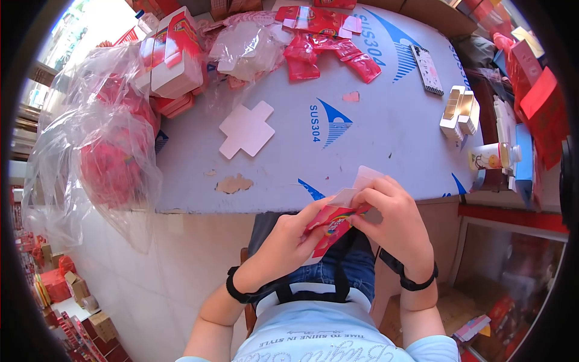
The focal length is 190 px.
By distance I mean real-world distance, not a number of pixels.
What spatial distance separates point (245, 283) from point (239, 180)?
0.600 ft

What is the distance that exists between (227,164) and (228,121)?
8.3 centimetres

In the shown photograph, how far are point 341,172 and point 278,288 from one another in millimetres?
266

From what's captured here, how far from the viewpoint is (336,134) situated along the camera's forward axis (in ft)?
1.102

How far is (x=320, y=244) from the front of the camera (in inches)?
11.65

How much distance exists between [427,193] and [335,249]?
24.7 cm

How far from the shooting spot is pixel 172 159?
33.4cm

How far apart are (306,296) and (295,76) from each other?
1.456ft

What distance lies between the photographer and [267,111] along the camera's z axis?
33.1cm

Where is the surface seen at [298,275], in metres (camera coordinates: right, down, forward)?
(0.016, 0.204, 0.374)

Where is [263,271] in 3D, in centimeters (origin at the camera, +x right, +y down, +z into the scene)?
(-3.7, 11.4, 22.1)

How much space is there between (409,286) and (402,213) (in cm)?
14.0

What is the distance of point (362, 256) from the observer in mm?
429

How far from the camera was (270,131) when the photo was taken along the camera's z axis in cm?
33.1

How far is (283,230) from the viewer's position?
0.695 ft

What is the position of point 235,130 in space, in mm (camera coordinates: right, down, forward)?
(-106, -100, 329)

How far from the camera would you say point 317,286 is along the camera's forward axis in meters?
0.334

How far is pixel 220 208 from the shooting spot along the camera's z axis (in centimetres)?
33.2
